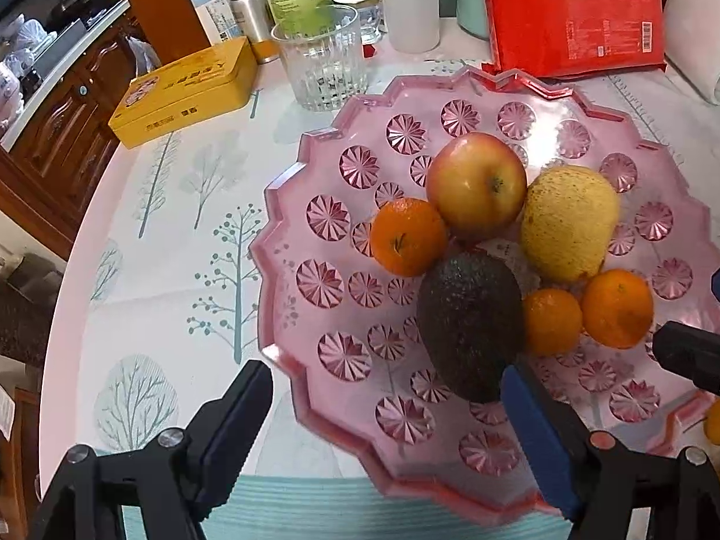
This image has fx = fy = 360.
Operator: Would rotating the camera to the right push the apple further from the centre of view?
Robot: no
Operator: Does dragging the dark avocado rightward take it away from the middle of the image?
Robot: yes
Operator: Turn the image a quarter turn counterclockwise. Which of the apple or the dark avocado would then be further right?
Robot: the dark avocado
